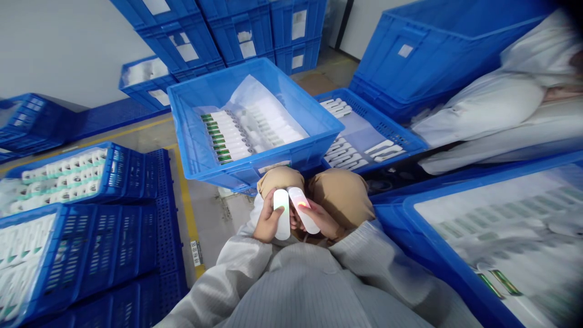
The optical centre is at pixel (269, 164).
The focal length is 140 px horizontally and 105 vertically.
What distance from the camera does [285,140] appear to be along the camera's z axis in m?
0.58

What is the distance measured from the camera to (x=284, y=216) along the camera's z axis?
327mm

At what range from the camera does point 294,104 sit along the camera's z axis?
51.5 centimetres

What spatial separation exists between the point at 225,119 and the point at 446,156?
1.05 metres

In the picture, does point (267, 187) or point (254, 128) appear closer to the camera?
point (267, 187)

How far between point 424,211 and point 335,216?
260mm

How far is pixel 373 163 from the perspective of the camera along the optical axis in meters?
0.64

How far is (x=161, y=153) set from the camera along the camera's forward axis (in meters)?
1.14

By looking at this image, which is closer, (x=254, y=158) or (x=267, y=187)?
(x=254, y=158)

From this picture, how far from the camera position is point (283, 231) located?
0.31 m

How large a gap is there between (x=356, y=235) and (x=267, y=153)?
28.3 centimetres

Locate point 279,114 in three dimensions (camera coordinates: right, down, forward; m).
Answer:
(0.045, -0.286, 0.618)

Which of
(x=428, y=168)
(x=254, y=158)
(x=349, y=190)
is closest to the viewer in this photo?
(x=254, y=158)

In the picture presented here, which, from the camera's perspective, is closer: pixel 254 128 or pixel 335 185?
pixel 335 185

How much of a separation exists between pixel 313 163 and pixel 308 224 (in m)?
0.33

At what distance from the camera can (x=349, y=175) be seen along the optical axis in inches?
15.48

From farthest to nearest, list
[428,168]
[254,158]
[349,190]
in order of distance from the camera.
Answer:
[428,168] → [349,190] → [254,158]

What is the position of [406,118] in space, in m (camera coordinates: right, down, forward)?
(0.904, -0.404, 0.936)

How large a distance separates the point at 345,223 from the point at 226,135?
0.56 meters

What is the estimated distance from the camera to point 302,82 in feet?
4.33

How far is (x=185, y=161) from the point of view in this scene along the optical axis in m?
0.36

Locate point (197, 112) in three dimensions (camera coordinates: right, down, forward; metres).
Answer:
(-0.336, -0.322, 0.671)

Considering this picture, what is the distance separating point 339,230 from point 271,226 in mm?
143
